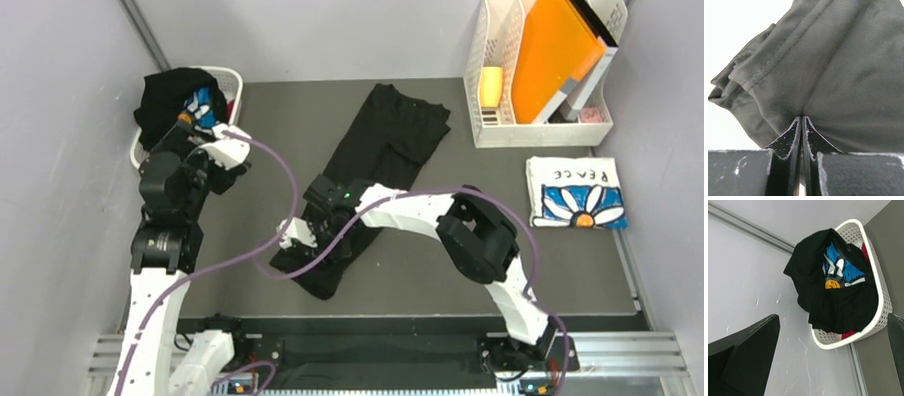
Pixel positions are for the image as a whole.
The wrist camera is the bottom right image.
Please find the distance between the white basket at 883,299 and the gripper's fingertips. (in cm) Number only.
26.4
